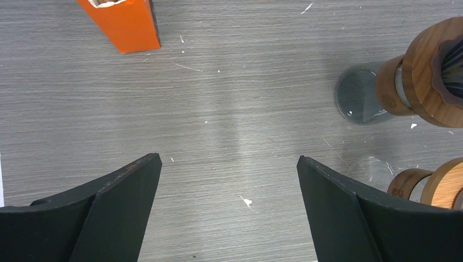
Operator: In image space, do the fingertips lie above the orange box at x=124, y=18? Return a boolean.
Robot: false
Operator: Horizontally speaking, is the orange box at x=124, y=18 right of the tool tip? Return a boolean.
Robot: false
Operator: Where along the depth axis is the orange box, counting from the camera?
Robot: 226 millimeters
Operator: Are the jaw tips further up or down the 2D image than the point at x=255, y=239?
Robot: up
